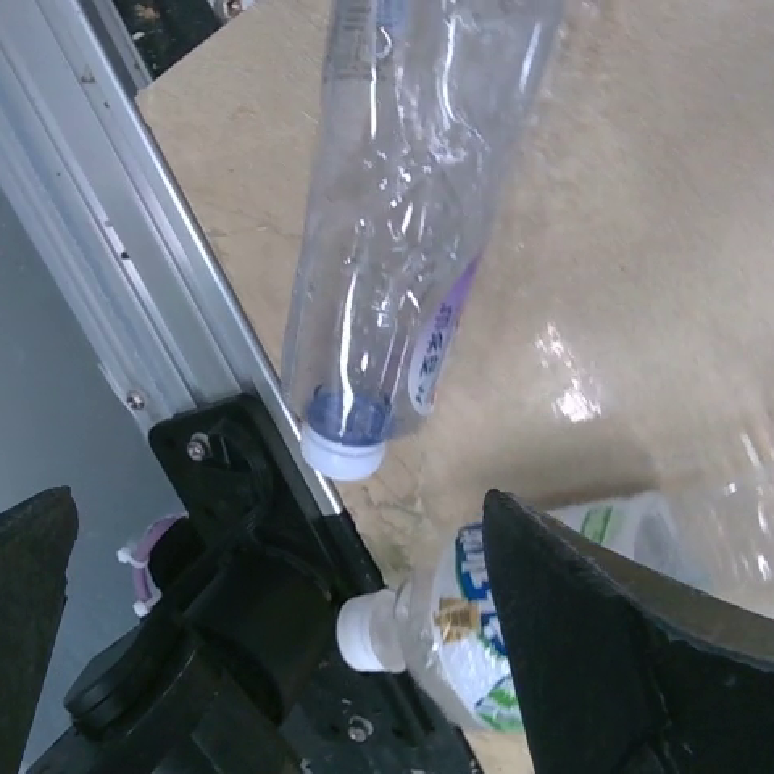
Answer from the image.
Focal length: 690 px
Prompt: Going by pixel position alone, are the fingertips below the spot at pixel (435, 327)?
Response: Yes.

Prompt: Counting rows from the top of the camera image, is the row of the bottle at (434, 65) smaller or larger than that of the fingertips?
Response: Smaller.

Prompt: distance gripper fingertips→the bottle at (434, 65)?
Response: Roughly 0.150 m.

